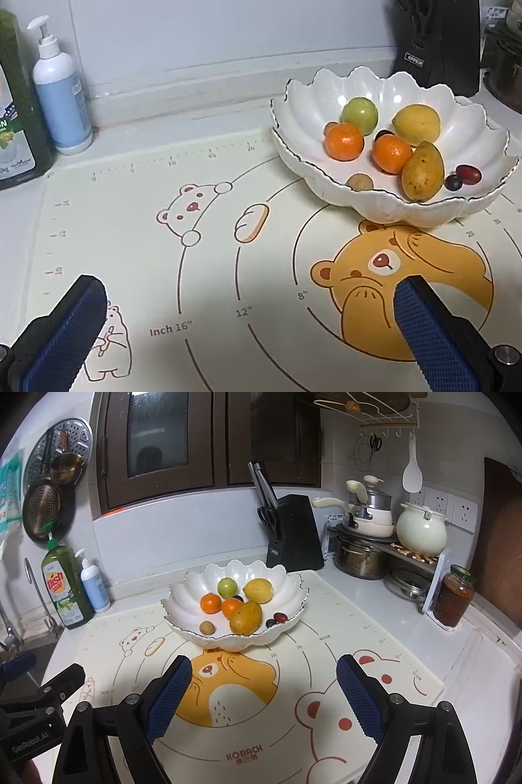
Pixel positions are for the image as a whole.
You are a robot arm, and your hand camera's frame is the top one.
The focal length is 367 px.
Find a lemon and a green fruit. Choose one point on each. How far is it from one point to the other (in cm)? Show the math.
Lemon: pixel (416, 123), depth ≈ 41.2 cm
Green fruit: pixel (360, 113), depth ≈ 44.3 cm
Offset in the image plane ≈ 6.6 cm
Depth offset = 44.3 - 41.2 = 3.1 cm
Straight-line distance = sqrt(offset in the image plane^2 + depth offset^2) = sqrt(6.6^2 + 3.1^2) = 7.3 cm
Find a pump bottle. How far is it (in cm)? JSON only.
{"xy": [60, 93], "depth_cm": 40.3}
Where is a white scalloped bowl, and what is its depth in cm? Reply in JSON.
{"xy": [462, 123], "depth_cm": 42.7}
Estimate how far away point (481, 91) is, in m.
0.624
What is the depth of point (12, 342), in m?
0.243
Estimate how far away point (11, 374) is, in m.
0.060
